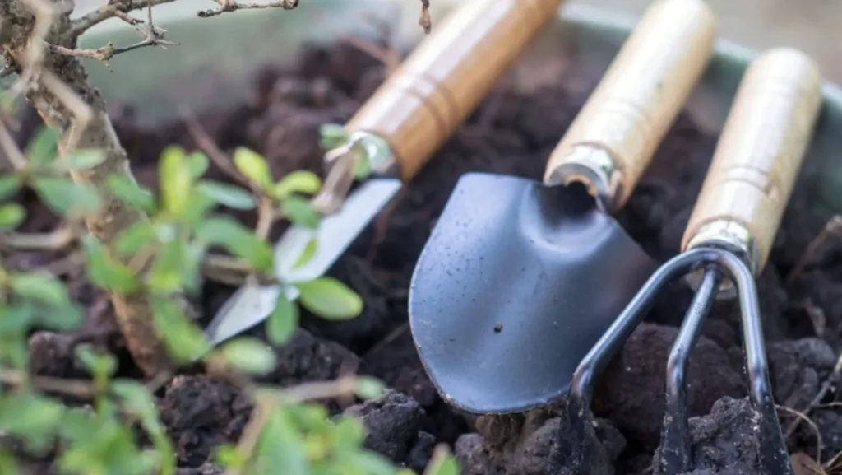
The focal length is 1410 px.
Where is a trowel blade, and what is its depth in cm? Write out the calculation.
Pixel: (517, 291)
Edge pixels: (443, 397), (588, 196)
Apparent span = √((588 − 443)² + (397 − 196)²) = 248 px
True span ≈ 6.6 cm
Depth = focal length × true span / apparent span = 1410 × 6.6 / 248 = 37.5 cm
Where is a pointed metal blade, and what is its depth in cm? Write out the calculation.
Pixel: (293, 249)
Edge pixels: (210, 338), (399, 179)
Apparent span = √((399 − 210)² + (338 − 179)²) = 247 px
True span ≈ 6.9 cm
Depth = focal length × true span / apparent span = 1410 × 6.9 / 247 = 39.4 cm
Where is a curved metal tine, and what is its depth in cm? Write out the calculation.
Pixel: (621, 336)
Edge pixels: (571, 457), (700, 248)
Apparent span = √((700 − 571)² + (457 − 248)²) = 246 px
True span ≈ 5.9 cm
Depth = focal length × true span / apparent span = 1410 × 5.9 / 246 = 33.8 cm
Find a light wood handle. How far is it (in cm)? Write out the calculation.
Pixel: (760, 149)
Edge pixels: (714, 237), (797, 52)
Apparent span = √((797 − 714)² + (237 − 52)²) = 203 px
True span ≈ 5.7 cm
Depth = focal length × true span / apparent span = 1410 × 5.7 / 203 = 39.6 cm
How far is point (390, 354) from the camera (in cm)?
39.8
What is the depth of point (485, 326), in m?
0.367
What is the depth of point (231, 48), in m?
0.490
